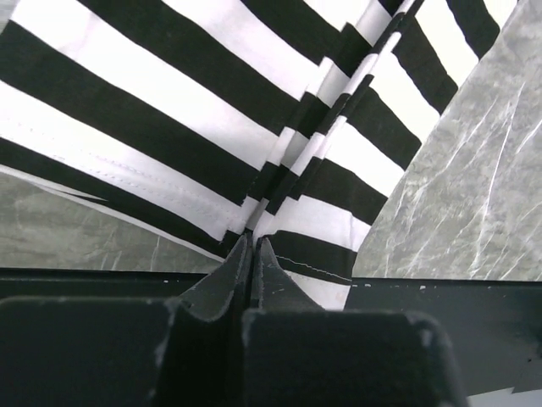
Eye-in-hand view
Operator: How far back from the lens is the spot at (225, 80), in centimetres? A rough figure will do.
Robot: approx. 15 centimetres
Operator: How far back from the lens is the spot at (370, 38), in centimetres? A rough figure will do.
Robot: approx. 17 centimetres
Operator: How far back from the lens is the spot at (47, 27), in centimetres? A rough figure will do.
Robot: approx. 12 centimetres
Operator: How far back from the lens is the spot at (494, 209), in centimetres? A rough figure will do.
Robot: approx. 25 centimetres
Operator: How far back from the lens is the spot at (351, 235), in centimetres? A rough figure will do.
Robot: approx. 20 centimetres
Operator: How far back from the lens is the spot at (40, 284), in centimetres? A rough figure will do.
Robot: approx. 15 centimetres
